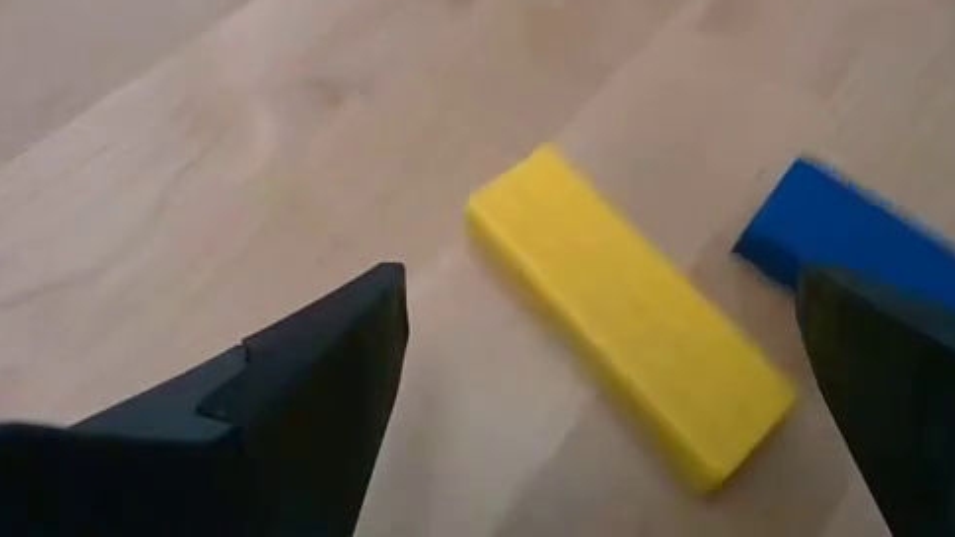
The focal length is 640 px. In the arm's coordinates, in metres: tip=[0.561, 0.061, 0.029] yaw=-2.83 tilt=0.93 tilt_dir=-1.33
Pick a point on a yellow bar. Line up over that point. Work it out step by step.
Yellow bar: at (630, 316)
Going straight down, the gripper lands at: (584, 330)
Gap right in the image ≈ 0.009 m
Gap up in the image ≈ 0.002 m
Image right, in the arm's axes = (cos(yaw), sin(yaw)) = (cos(-2.83), sin(-2.83)) = (-0.952, -0.307)
Image up, in the arm's axes = (-sin(yaw), cos(yaw)) = (0.307, -0.952)
Move = gap right · image right + gap up · image up = 0.009 · (-0.952, -0.307) + 0.002 · (0.307, -0.952) = (-0.008, -0.005) m
Target = tip + move = (0.561, 0.061) + (-0.008, -0.005) = (0.553, 0.056) m
Distance to move = √((-0.008)² + (-0.005)²) = 0.009 m
Lined up already (within 0.02 m)? 0.009 < 0.02, so yes
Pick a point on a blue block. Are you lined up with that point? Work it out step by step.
Blue block: at (888, 253)
Going straight down, the gripper lands at: (584, 330)
Gap right in the image ≈ 0.063 m
Gap up in the image ≈ 0.016 m
Image right, in the arm's axes = (cos(yaw), sin(yaw)) = (cos(-2.83), sin(-2.83)) = (-0.952, -0.307)
Image up, in the arm's axes = (-sin(yaw), cos(yaw)) = (0.307, -0.952)
Move = gap right · image right + gap up · image up = 0.063 · (-0.952, -0.307) + 0.016 · (0.307, -0.952) = (-0.055, -0.035) m
Target = tip + move = (0.561, 0.061) + (-0.055, -0.035) = (0.506, 0.026) m
Distance to move = √((-0.055)² + (-0.035)²) = 0.065 m
Lined up (within 0.02 m)? 0.065 ≥ 0.02, so no
